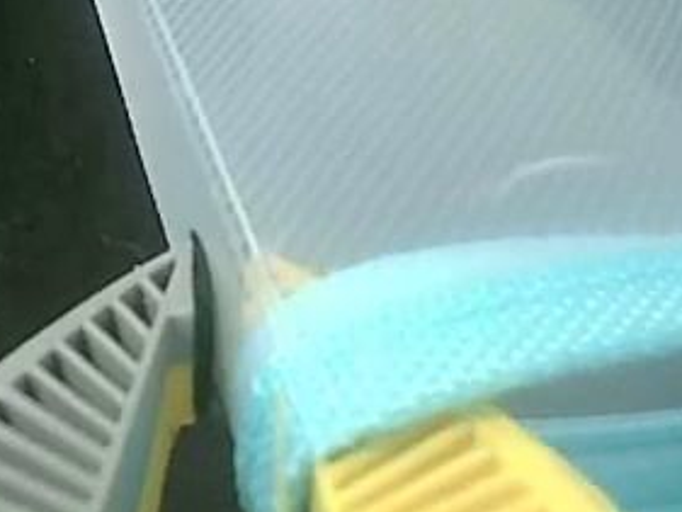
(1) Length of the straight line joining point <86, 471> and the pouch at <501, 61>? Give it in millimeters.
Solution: About 140 mm.
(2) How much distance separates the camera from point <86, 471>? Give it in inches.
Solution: It's roughly 3.9 in from the lens.
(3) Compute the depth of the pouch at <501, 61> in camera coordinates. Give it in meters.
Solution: About 0.215 m.
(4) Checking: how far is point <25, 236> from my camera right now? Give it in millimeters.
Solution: I'd estimate 247 mm.
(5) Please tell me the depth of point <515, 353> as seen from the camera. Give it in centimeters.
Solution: The depth is 11.8 cm.
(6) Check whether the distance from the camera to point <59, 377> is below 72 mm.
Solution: No
